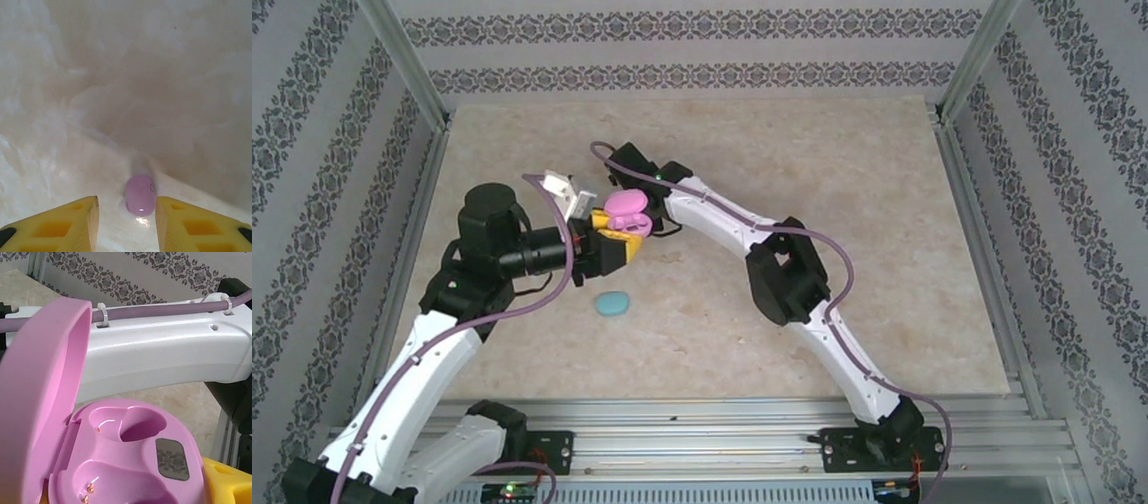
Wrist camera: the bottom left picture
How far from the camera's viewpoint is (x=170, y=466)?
7.3 cm

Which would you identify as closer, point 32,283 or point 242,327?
point 242,327

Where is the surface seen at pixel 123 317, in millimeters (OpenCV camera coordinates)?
(-2, -40, 188)

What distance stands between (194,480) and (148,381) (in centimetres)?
13.1

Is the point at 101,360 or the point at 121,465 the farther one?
the point at 101,360

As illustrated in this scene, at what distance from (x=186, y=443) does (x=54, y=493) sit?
0.040m

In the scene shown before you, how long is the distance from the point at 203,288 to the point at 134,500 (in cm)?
73.0

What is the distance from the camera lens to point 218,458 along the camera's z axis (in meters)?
0.570

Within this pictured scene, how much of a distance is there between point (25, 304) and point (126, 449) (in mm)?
718

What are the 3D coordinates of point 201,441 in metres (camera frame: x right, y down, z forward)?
(0.154, 0.129, 0.568)

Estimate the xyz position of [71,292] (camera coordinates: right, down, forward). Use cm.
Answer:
(-17.4, -27.2, 89.0)

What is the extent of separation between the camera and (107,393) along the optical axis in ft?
0.643

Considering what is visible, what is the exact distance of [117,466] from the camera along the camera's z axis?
7.1 cm

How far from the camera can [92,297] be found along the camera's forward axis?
0.869 metres

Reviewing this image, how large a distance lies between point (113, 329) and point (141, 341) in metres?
0.019

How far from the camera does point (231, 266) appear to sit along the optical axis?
0.669m

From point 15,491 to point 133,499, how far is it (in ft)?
0.099

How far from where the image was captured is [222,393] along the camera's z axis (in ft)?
0.859

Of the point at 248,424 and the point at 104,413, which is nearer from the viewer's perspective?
the point at 104,413

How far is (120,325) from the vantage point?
0.181 metres

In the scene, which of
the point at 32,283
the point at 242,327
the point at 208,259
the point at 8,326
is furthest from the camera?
the point at 32,283

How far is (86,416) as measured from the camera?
0.287 feet

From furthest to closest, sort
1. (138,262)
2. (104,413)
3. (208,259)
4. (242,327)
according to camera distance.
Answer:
1. (138,262)
2. (208,259)
3. (242,327)
4. (104,413)
